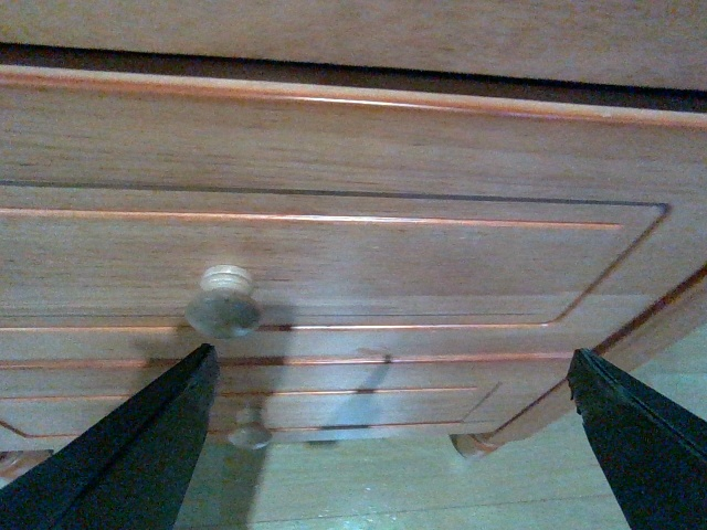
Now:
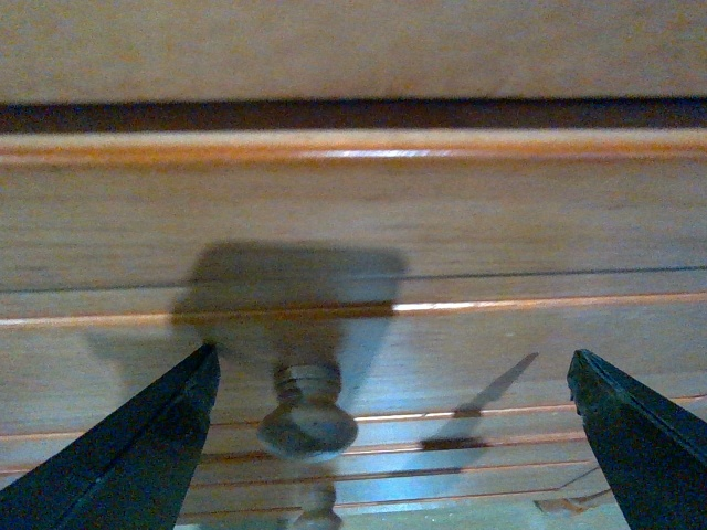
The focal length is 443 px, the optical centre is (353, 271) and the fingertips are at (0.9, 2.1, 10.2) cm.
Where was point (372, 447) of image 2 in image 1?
[288, 358]
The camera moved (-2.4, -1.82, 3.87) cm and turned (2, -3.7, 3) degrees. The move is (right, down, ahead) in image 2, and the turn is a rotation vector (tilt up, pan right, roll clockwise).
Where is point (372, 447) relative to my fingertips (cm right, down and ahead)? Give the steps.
In image 1: (288, 358)
Lens distortion: small
Corrected for the turn = (288, 358) rotated by (-2, 3.7, -3) degrees = (322, 376)
Shift in y = 376 - 447 = -71 px
Pixels from centre = 376 - 271 = 105 px
Depth = (focal length × move down - pixels from centre × move ahead) / shift = (443 × (-1.82) - 105 × 3.87) / (-71) = (-806.26 - 406.35) / (-71) = -1212.61 / (-71) = 17.1 cm
Right of the camera = (x - centre x) × depth / focal length = (372 - 353) × 17.1 / 443 = 0.7 cm
Down from the camera = (y - centre y) × depth / focal length = (447 - 271) × 17.1 / 443 = 6.8 cm
From the fingertips = (right, down, depth) - fingertips = (0.7, 6.8, 17.1) - (0.9, 2.1, 10.2) = (-0.2, 4.7, 6.9) cm
Would the fingertips close on that exact spot? no
